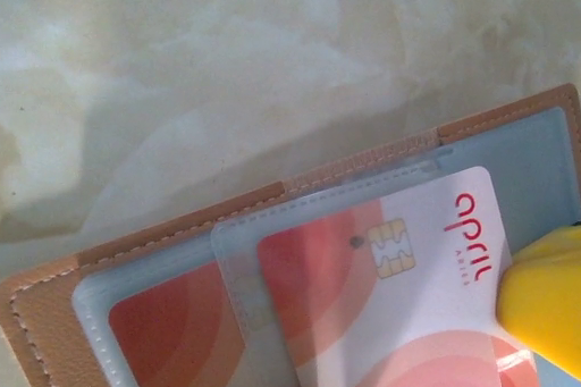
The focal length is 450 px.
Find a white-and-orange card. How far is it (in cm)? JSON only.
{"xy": [384, 286], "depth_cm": 9.5}
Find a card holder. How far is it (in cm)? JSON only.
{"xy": [62, 301], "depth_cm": 7.9}
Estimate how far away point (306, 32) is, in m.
0.107
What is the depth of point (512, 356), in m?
0.108
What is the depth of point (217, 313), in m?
0.087
